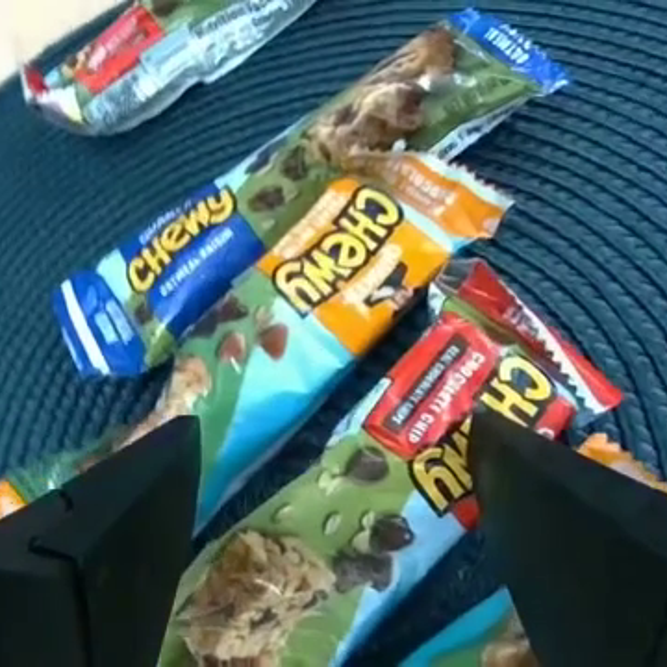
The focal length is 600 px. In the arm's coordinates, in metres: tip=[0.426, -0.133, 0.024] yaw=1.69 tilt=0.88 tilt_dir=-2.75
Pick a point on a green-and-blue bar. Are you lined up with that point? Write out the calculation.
Green-and-blue bar: at (308, 519)
Where the gripper would land if lowered straight down: (347, 454)
Gap right in the picture ≈ -0.008 m
Gap up in the picture ≈ -0.012 m
Picture right, in the arm's axes = (cos(yaw), sin(yaw)) = (cos(1.69), sin(1.69)) = (-0.119, 0.993)
Picture up, in the arm's axes = (-sin(yaw), cos(yaw)) = (-0.993, -0.119)
Move = gap right * picture right + gap up * picture up = -0.008 * (-0.119, 0.993) + (-0.012) * (-0.993, -0.119) = (0.013, -0.007) m
Target = tip + move = (0.426, -0.133) + (0.013, -0.007) = (0.439, -0.140) m
Distance to move = sqrt(0.013^2 + (-0.007)^2) = 0.015 m
Lined up (within 0.02 m)? 0.015 < 0.02, so yes
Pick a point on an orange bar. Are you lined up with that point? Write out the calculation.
Orange bar: at (364, 260)
Where the gripper would land if lowered straight down: (347, 454)
Gap right in the picture ≈ 0.006 m
Gap up in the picture ≈ 0.043 m
Picture right, in the arm's axes = (cos(yaw), sin(yaw)) = (cos(1.69), sin(1.69)) = (-0.119, 0.993)
Picture up, in the arm's axes = (-sin(yaw), cos(yaw)) = (-0.993, -0.119)
Move = gap right * picture right + gap up * picture up = 0.006 * (-0.119, 0.993) + 0.043 * (-0.993, -0.119) = (-0.043, 0.001) m
Target = tip + move = (0.426, -0.133) + (-0.043, 0.001) = (0.383, -0.132) m
Distance to move = sqrt((-0.043)^2 + 0.001^2) = 0.043 m
Lined up (within 0.02 m)? 0.043 >= 0.02, so no
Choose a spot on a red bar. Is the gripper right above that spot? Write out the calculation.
Red bar: at (475, 378)
Where the gripper would land if lowered straight down: (347, 454)
Gap right in the picture ≈ 0.026 m
Gap up in the picture ≈ 0.012 m
Picture right, in the arm's axes = (cos(yaw), sin(yaw)) = (cos(1.69), sin(1.69)) = (-0.119, 0.993)
Picture up, in the arm's axes = (-sin(yaw), cos(yaw)) = (-0.993, -0.119)
Move = gap right * picture right + gap up * picture up = 0.026 * (-0.119, 0.993) + 0.012 * (-0.993, -0.119) = (-0.015, 0.024) m
Target = tip + move = (0.426, -0.133) + (-0.015, 0.024) = (0.411, -0.109) m
Distance to move = sqrt((-0.015)^2 + 0.024^2) = 0.028 m
Lined up (within 0.02 m)? 0.028 >= 0.02, so no
